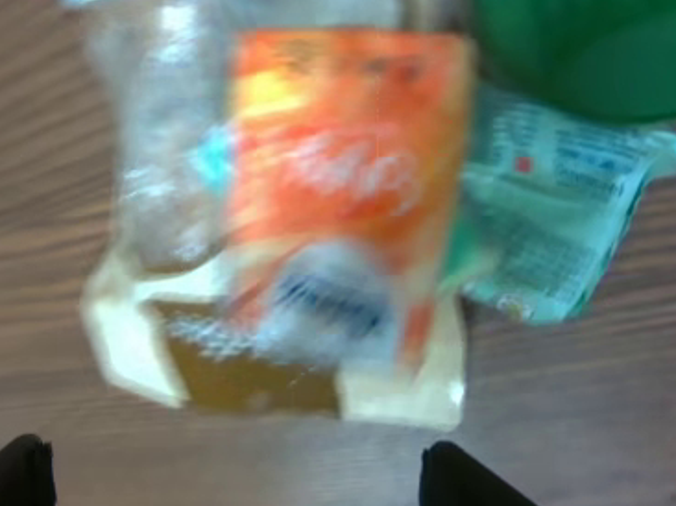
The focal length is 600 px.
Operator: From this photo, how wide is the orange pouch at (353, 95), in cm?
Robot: 5.1 cm
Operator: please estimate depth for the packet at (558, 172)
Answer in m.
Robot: 0.175 m
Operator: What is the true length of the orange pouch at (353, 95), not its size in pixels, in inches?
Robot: 3.3 in
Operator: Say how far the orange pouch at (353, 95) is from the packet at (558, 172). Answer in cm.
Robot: 8.2 cm
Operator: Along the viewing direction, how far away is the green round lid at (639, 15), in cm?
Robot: 11.6 cm
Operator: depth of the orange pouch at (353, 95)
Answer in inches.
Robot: 5.1 in
